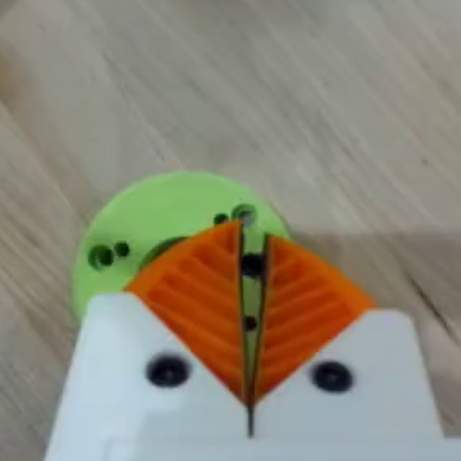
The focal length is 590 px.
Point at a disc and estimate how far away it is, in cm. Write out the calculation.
Location: (173, 204)
Edges: (75, 262), (253, 194)
Apparent span = √((253 - 75)² + (262 - 194)²) = 191 px
Physical span ≈ 7.4 cm
Depth = focal length × physical span / apparent span = 590 × 7.4 / 191 = 22.9 cm
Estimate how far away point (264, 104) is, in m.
0.249
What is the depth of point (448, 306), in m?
0.236
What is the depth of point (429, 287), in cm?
23.8
